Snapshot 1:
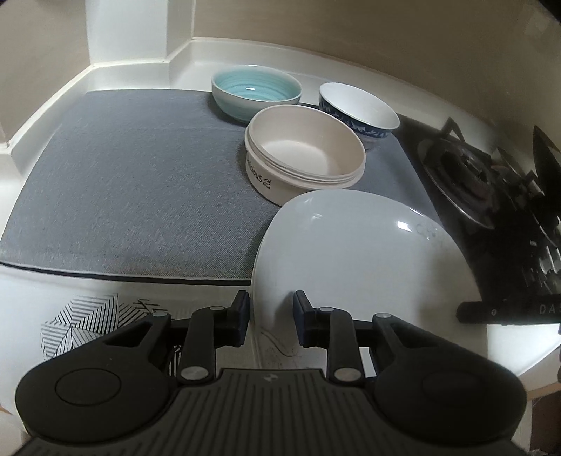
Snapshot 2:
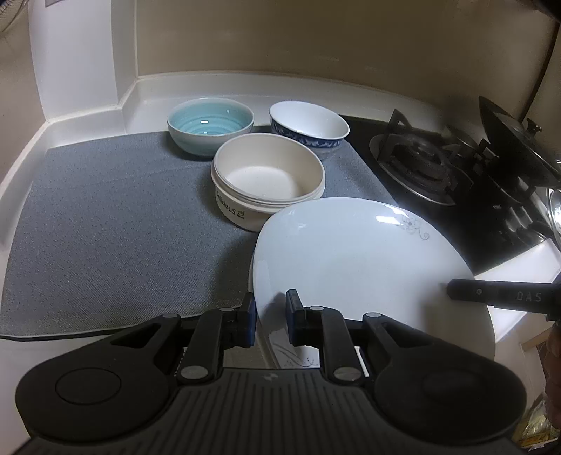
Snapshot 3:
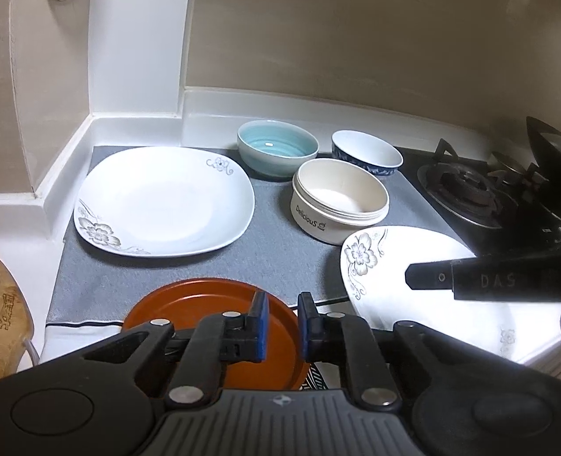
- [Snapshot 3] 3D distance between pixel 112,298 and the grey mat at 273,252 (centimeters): 17.9
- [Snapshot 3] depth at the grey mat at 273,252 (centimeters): 36.6
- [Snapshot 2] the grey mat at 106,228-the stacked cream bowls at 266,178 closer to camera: grey mat
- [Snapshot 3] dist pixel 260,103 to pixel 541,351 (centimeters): 65.2
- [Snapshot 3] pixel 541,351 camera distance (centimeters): 27.9
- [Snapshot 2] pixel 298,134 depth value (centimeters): 31.5
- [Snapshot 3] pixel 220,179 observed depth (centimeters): 42.8
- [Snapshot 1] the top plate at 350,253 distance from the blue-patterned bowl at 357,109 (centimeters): 25.7
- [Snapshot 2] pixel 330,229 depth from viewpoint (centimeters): 20.8
